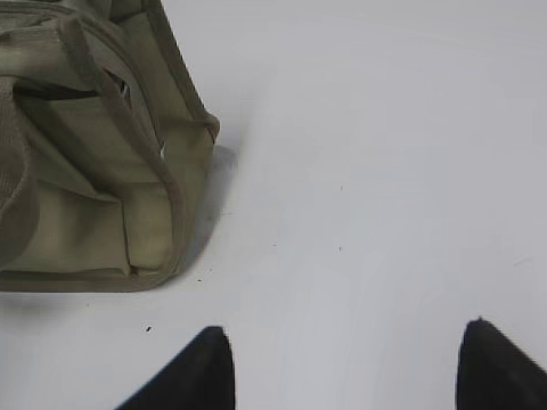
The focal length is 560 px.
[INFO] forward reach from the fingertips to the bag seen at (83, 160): 25.4 cm
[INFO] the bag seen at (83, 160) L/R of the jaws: Left
